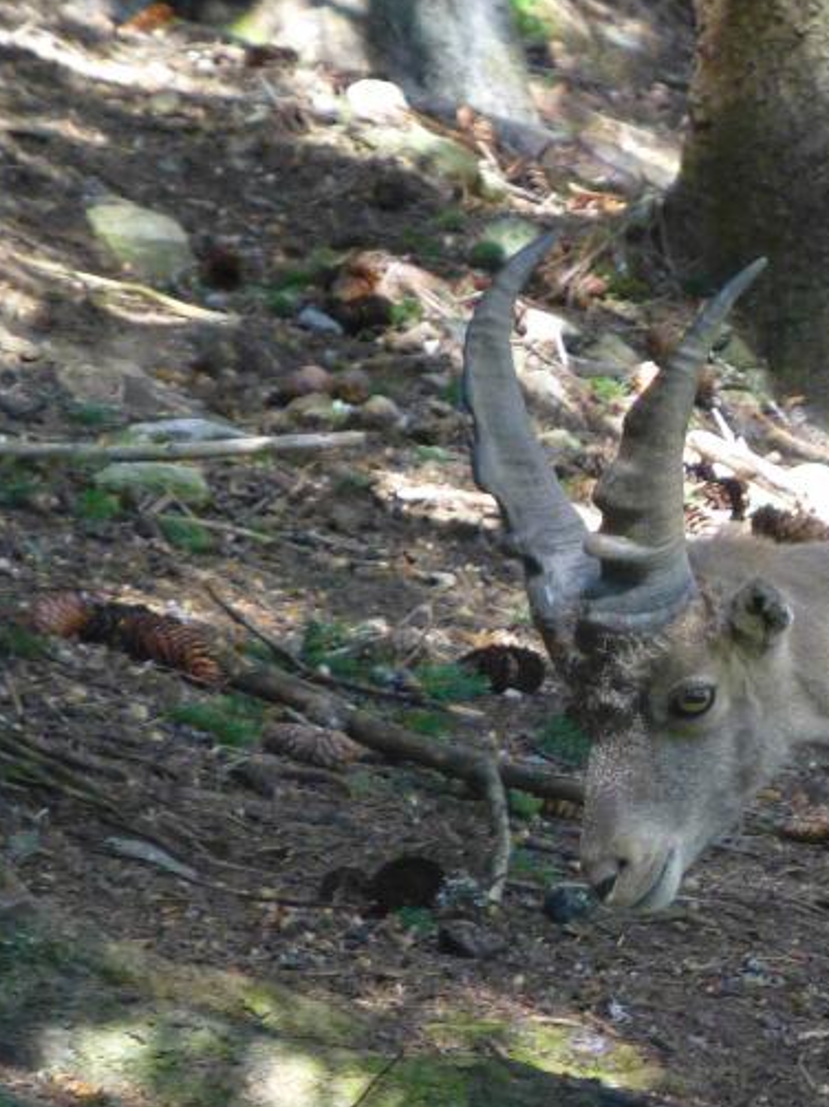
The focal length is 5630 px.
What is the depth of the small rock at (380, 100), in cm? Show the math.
Edges: (340, 93), (410, 106)
Real span: about 32.6 cm
Span in pixels = sqrt((410 - 340)^2 + (106 - 93)^2) = 71 px
Distance from the camera = focal length * real span / span in pixels = 5630 * 32.6 / 71 = 2585.0 cm
